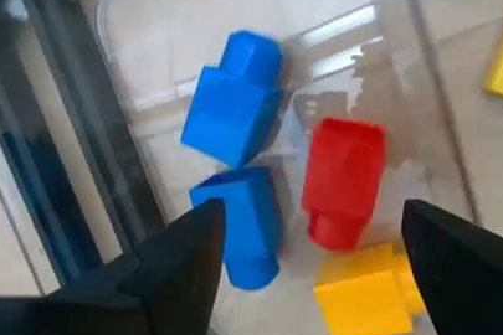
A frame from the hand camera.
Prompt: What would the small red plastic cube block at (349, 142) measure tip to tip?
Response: About 5.9 cm

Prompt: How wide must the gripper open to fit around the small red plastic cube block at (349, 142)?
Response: About 3.1 cm

